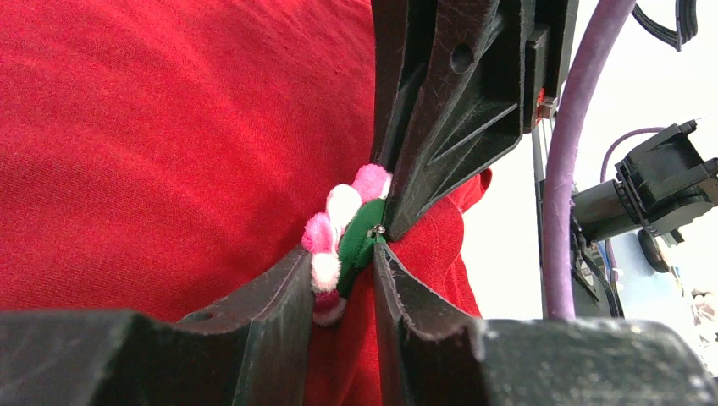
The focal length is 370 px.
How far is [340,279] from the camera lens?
0.459 feet

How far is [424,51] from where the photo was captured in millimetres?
146

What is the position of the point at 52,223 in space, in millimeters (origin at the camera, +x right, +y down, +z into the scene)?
(-87, 5, 104)

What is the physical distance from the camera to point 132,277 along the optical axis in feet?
0.364

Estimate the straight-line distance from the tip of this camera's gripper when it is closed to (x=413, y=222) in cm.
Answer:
3.5

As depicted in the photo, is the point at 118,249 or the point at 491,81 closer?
the point at 118,249

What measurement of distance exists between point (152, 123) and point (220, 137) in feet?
0.086

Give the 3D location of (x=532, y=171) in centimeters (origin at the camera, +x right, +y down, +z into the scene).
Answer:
(21.3, -4.4, 44.2)

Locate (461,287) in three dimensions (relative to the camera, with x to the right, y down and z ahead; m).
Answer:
(0.062, 0.047, 0.216)

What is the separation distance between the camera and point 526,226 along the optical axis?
0.356 meters

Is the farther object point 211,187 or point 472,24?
point 211,187

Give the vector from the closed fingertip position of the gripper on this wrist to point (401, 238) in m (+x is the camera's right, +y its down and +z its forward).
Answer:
(0.026, -0.002, 0.022)

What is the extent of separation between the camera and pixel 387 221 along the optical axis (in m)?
0.152

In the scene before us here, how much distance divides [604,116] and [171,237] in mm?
741

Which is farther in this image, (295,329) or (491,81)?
(491,81)

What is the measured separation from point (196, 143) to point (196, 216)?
0.033 m

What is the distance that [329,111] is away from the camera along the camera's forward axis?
0.215 meters

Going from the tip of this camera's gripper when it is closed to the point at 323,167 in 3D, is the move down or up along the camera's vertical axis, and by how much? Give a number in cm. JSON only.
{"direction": "up", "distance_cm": 3.8}

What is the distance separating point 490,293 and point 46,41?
269 millimetres

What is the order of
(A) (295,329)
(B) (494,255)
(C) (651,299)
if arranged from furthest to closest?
(C) (651,299)
(B) (494,255)
(A) (295,329)

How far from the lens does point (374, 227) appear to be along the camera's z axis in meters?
0.146

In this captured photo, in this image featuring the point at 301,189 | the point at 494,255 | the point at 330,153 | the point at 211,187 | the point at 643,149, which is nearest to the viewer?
the point at 211,187

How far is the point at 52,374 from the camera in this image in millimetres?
31

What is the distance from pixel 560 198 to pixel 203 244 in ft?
0.383

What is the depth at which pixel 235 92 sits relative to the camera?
6.76 inches

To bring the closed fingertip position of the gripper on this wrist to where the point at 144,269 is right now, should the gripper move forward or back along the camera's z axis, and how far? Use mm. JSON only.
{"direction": "back", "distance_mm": 35}

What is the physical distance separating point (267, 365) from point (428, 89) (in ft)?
0.358
